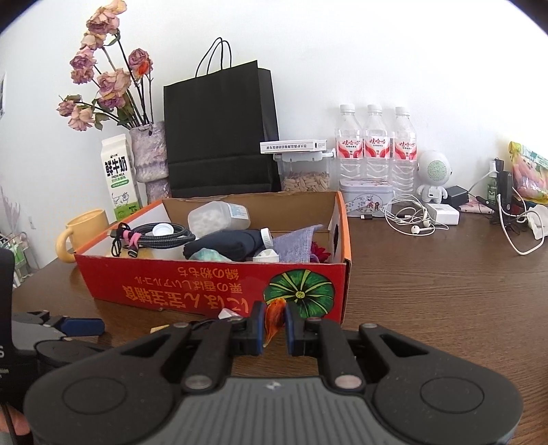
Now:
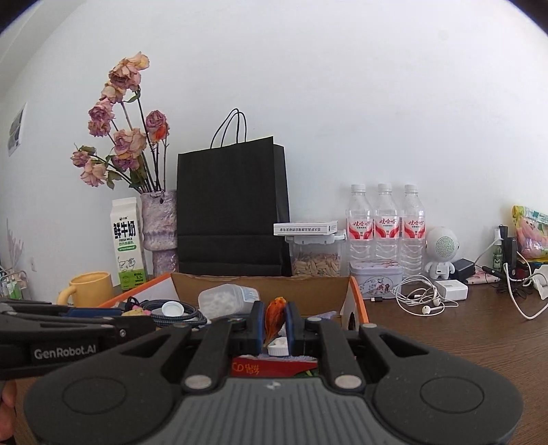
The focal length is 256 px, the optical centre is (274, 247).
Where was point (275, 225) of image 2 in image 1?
[261, 143]
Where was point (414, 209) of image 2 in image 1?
[405, 131]
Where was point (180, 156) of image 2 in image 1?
[165, 88]
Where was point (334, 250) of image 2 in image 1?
[323, 168]
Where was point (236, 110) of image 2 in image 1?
[220, 39]
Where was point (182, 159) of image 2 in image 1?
[167, 90]
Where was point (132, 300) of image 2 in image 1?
[123, 226]
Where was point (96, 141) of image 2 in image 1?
[80, 88]
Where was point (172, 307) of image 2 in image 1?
[162, 229]
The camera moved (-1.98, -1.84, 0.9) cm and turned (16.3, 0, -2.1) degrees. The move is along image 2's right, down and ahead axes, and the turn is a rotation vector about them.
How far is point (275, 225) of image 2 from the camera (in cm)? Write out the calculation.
Same point in image 1: (261, 143)
Lens distortion: too large to triangulate
Depth by eye: about 45.4 cm
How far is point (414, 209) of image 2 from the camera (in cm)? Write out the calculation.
Same point in image 1: (405, 131)
Lens distortion: too large to triangulate
Depth by eye: about 50.4 cm
